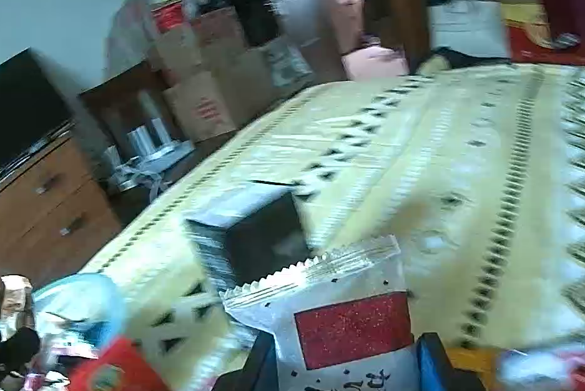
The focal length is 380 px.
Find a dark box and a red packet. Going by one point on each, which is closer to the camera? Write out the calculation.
Dark box: at (251, 239), depth ≈ 33.7 cm
Red packet: at (113, 383), depth ≈ 23.0 cm
Depths: 23.0 < 33.7
Closer to the camera: red packet
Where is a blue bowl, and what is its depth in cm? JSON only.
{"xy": [88, 297], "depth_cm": 45.0}
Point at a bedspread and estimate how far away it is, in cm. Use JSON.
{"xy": [538, 202], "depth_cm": 51.4}
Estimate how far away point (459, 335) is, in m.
0.384
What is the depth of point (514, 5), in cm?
123.6
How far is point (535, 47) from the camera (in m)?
1.284
